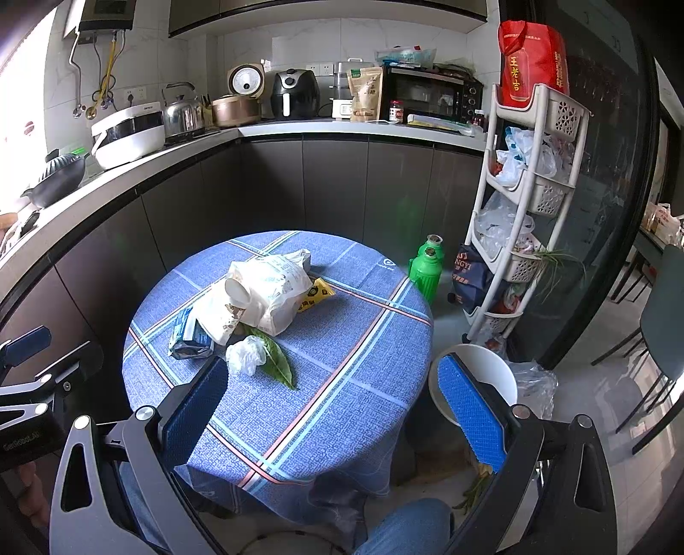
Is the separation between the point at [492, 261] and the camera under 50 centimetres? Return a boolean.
False

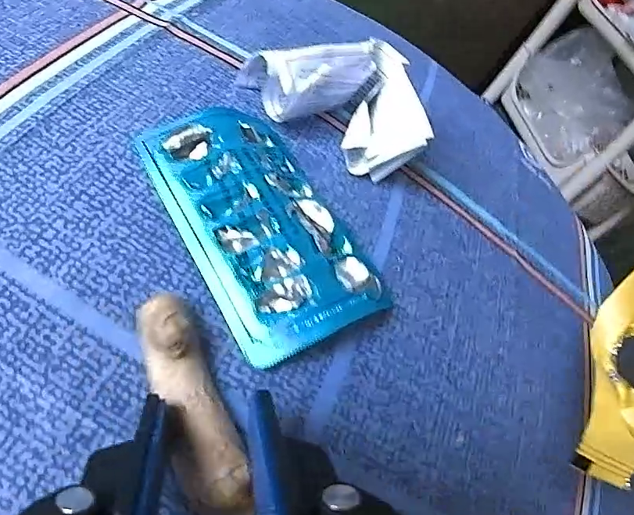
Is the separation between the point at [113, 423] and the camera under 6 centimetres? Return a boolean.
False

